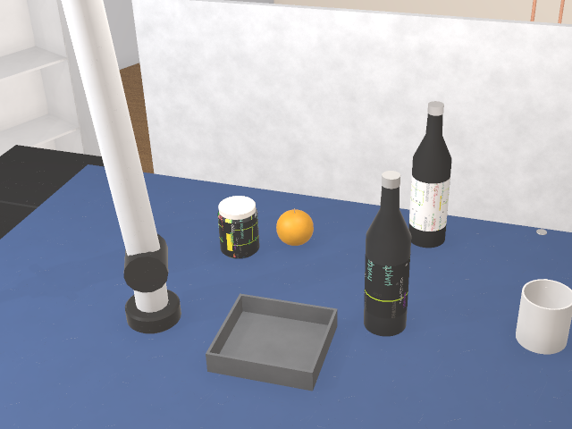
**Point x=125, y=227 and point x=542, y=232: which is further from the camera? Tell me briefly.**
Point x=542, y=232 is more distant.

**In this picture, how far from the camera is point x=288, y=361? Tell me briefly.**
1.4 metres, roughly.

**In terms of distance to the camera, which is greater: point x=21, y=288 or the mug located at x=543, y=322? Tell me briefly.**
The more distant is point x=21, y=288.

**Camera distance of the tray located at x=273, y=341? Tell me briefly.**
Somewhere near 1.4 metres.

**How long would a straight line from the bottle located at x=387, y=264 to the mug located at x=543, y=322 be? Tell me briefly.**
Just about 0.3 metres.

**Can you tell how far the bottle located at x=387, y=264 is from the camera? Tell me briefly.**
Its depth is about 1.3 metres.

